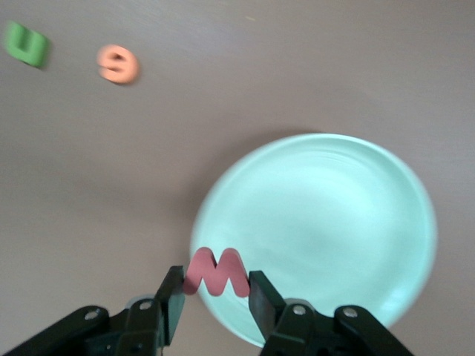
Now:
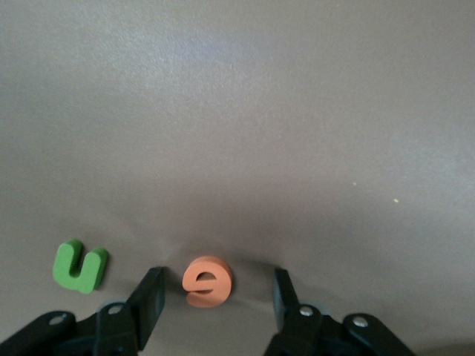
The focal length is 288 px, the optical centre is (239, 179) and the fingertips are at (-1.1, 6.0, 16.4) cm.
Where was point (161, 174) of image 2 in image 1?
out of view
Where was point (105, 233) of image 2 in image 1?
[44, 24]
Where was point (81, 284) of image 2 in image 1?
[26, 56]
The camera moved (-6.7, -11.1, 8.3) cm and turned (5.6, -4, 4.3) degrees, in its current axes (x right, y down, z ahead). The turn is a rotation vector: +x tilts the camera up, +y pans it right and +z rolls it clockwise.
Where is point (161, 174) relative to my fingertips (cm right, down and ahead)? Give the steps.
Match in image 1: out of view, so can't triangulate
Depth ~ 14.9 cm
Right of the camera = (x - centre x) * depth / focal length = (161 - 239) * 14.9 / 288 = -4.0 cm
Down from the camera = (y - centre y) * depth / focal length = (174 - 179) * 14.9 / 288 = -0.3 cm
Offset = (right, down, depth) - fingertips = (-4.0, -0.3, 14.9) - (-1.1, 6.0, 16.4) = (-2.9, -6.3, -1.5) cm
Between the fingers? no
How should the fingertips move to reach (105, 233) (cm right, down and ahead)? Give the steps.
Match in image 1: (44, 24)
Lens distortion: small
With the camera's turn undone = (44, 24) rotated by (-5.6, 4, -4.3) degrees = (70, 77)
Disparity in y = 77 - 233 = -156 px
Pixels from centre = 77 - 179 = -102 px
Depth = (focal length * move down - pixels from centre * move ahead) / disparity = (288 * (-11.1) - (-102) * 8.3) / (-156) = (-3196.8 - (-846.6)) / (-156) = -2350.2 / (-156) = 15.1 cm
Right of the camera = (x - centre x) * depth / focal length = (105 - 239) * 15.1 / 288 = -7.0 cm
Down from the camera = (y - centre y) * depth / focal length = (233 - 179) * 15.1 / 288 = 2.8 cm
Offset = (right, down, depth) - fingertips = (-7.0, 2.8, 15.1) - (-1.1, 6.0, 16.4) = (-5.9, -3.2, -1.3) cm
Between the fingers? no
